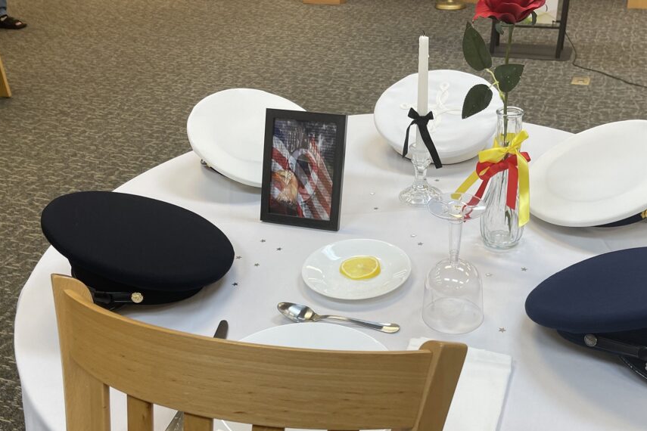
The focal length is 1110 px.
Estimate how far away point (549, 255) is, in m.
1.707
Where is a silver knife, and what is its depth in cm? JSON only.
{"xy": [179, 416], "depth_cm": 137.5}
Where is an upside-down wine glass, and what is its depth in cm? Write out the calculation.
Pixel: (453, 271)
Edges: (451, 332), (456, 194)
Apparent size = √((456 − 451)² + (332 − 194)²) = 138 px
Actual size ≈ 19.6 cm
Depth = focal length × actual size ÷ apparent size = 1110 × 19.6 ÷ 138 = 157.7 cm
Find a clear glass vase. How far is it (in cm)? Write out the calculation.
Pixel: (496, 191)
Edges: (498, 248), (508, 106)
Apparent size = √((508 − 498)² + (248 − 106)²) = 142 px
Actual size ≈ 22.0 cm
Depth = focal length × actual size ÷ apparent size = 1110 × 22.0 ÷ 142 = 172.0 cm
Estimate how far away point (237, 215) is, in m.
1.837
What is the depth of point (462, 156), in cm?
198.2
